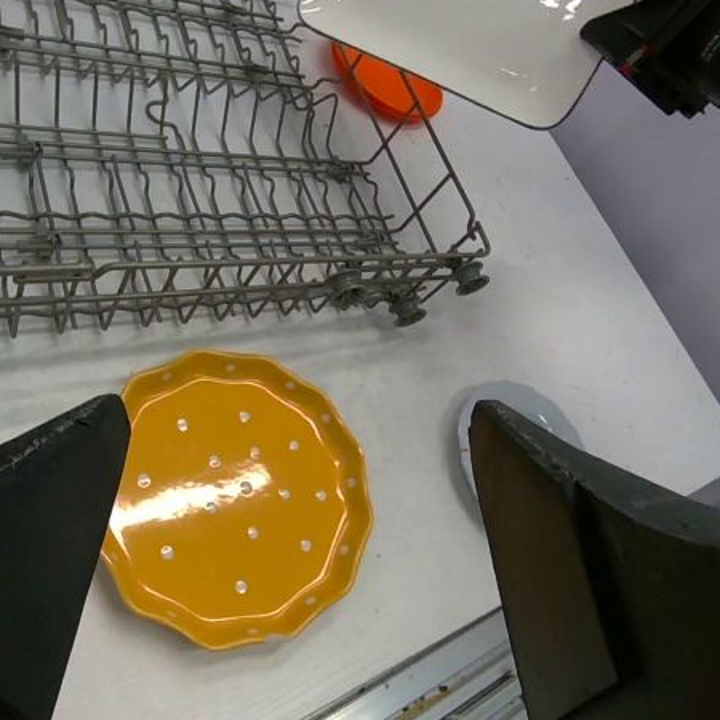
1. Suppose the dish rack located at <132, 148> and a cup placed at the exact middle of the image trade positions. Which way does the dish rack located at <132, 148> travel, left or right?
right
2. Swinging the camera left or right: which one points it more at the dish rack located at <132, 148>?
left
